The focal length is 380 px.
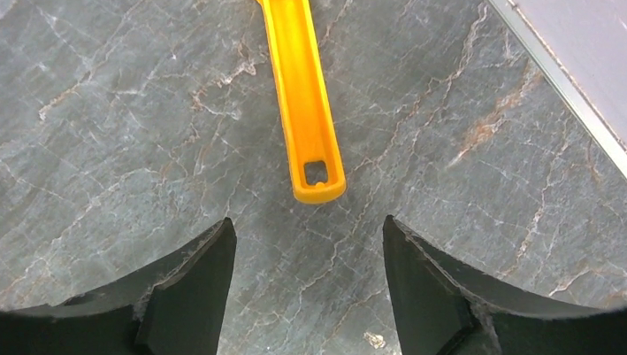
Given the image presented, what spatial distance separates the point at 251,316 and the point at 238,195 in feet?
0.193

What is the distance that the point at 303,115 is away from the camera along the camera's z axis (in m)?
0.174

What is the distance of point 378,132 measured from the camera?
19.5cm

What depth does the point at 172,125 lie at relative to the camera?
0.642 ft

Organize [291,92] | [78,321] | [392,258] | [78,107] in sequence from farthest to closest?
1. [78,107]
2. [291,92]
3. [392,258]
4. [78,321]

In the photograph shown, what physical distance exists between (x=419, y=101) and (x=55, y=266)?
200mm

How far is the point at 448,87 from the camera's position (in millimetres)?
199

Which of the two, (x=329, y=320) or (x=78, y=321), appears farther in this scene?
(x=329, y=320)

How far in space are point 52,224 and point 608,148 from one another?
28.3cm

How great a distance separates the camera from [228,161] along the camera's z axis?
193 millimetres

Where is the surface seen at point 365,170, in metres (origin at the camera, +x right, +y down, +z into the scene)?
(0.026, -0.004, 0.192)

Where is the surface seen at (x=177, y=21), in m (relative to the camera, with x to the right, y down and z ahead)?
(-0.073, -0.083, 0.205)

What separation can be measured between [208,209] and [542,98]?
0.180 metres

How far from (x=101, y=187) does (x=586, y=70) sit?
0.842 ft

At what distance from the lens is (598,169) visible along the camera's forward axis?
192 millimetres

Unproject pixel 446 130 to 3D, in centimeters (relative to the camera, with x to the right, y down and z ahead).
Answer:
(6.8, -2.4, 19.5)

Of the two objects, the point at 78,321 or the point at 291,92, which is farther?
the point at 291,92

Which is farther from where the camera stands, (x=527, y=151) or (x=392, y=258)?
(x=527, y=151)

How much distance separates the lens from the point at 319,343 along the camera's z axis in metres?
0.179

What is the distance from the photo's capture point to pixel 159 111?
0.646 feet

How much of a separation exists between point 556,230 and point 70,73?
26.1cm

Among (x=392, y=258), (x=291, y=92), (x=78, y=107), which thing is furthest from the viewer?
(x=78, y=107)

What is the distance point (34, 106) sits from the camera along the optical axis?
19.8 cm
